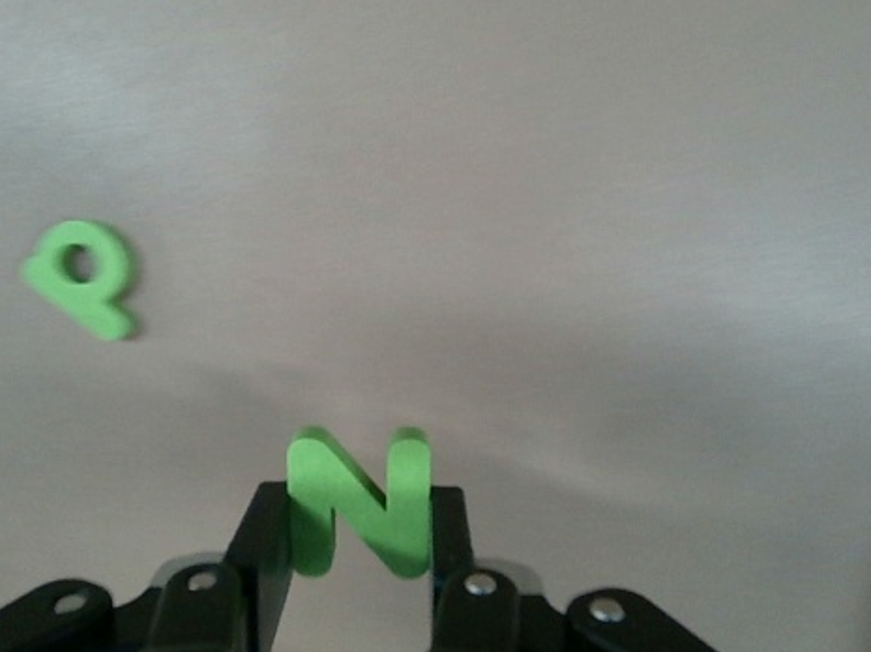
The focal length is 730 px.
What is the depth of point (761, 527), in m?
0.21
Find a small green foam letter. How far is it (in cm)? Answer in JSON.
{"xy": [326, 480], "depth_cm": 15.1}
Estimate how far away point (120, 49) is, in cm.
19.6
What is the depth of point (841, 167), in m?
0.20
